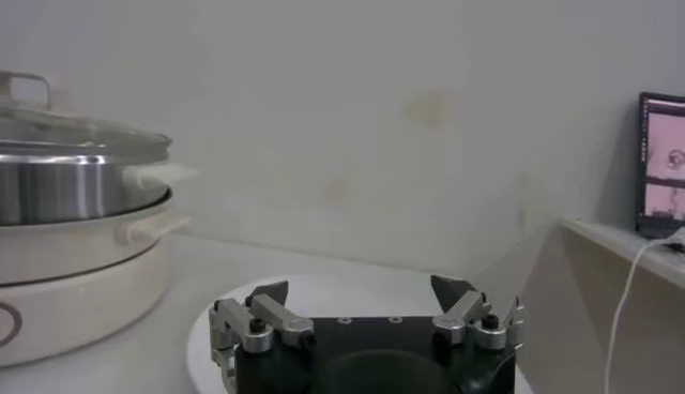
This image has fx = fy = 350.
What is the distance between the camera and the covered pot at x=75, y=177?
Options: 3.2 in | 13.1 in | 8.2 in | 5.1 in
13.1 in
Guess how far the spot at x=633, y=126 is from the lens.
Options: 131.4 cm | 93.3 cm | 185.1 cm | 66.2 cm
66.2 cm
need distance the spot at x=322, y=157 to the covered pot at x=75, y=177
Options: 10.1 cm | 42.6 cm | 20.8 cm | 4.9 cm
42.6 cm
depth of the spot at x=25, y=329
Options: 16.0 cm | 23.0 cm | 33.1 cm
33.1 cm
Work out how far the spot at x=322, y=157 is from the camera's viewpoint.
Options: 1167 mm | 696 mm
696 mm
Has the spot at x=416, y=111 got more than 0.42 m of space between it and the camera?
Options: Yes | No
Yes
